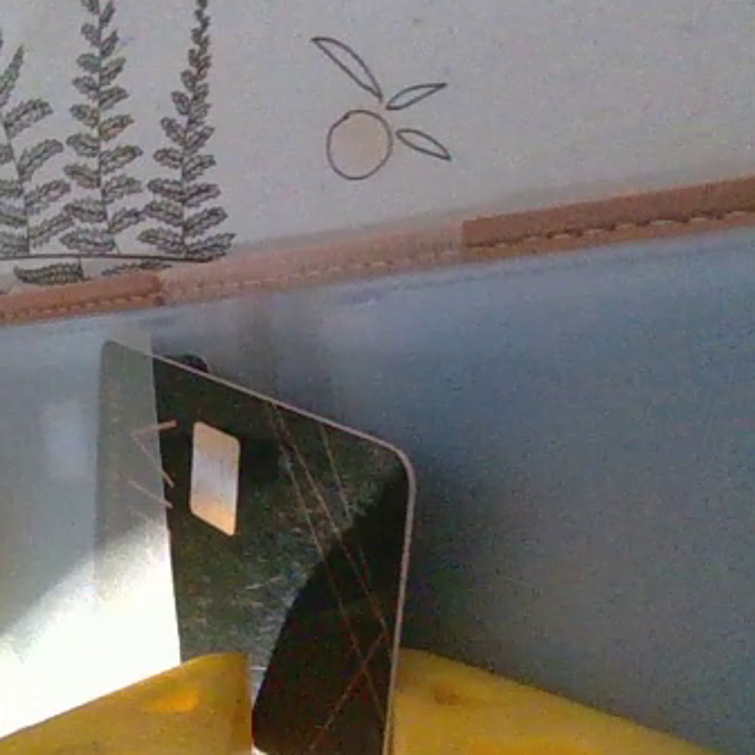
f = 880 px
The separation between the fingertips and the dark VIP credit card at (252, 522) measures 20 mm.
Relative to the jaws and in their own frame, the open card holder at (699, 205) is 35 mm to the right, 51 mm up and 8 mm forward.
